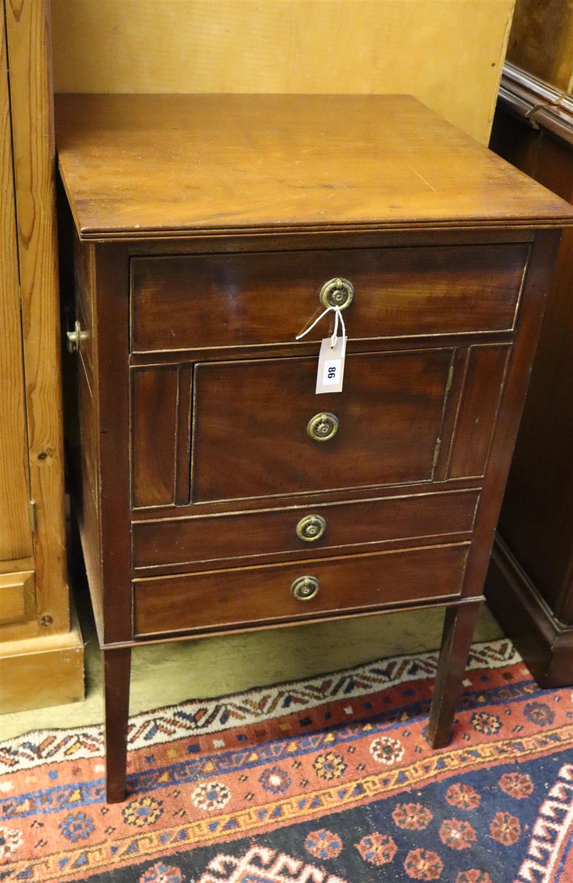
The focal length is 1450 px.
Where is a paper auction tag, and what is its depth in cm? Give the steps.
Position in the image: (331, 365)
Endpoints: (327, 391), (336, 337)
Apparent span = √((336 − 327)² + (391 − 337)²) = 55 px
True span ≈ 6.4 cm
Distance from the camera = focal length × true span ÷ apparent span = 1450 × 6.4 ÷ 55 = 168.7 cm
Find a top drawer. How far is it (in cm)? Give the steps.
Position in the image: (300, 279)
Endpoints: (131, 304), (519, 283)
Apparent span = √((519 − 131)² + (304 − 283)²) = 389 px
True span ≈ 44.2 cm
Distance from the camera = focal length × true span ÷ apparent span = 1450 × 44.2 ÷ 389 = 164.8 cm
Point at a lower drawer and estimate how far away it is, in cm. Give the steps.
Position in the image: (301, 529)
Endpoints: (134, 546), (473, 511)
Apparent span = √((473 − 134)² + (546 − 511)²) = 341 px
True span ≈ 42.7 cm
Distance from the camera = focal length × true span ÷ apparent span = 1450 × 42.7 ÷ 341 = 181.6 cm
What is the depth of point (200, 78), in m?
1.980
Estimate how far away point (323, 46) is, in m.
2.004
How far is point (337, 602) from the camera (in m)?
1.897
